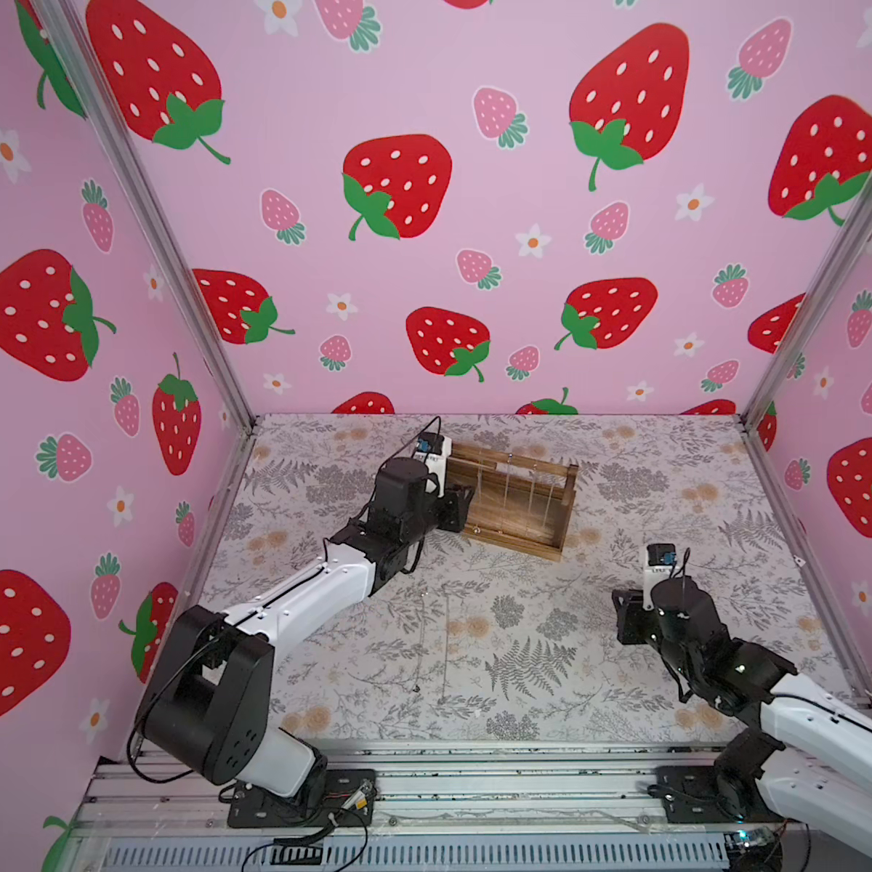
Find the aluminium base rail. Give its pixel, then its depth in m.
(527, 804), 0.753 m
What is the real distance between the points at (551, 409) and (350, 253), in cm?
57.3
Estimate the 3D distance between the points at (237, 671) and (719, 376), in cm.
112.5
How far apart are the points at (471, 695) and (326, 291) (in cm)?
78.5
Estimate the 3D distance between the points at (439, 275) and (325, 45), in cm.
37.6
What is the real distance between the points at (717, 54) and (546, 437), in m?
0.712
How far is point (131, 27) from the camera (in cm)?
71.9
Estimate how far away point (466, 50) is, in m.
0.749
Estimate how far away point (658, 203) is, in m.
0.903
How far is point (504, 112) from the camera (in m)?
0.808
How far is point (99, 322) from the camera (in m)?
0.791
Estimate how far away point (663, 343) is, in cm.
113.0
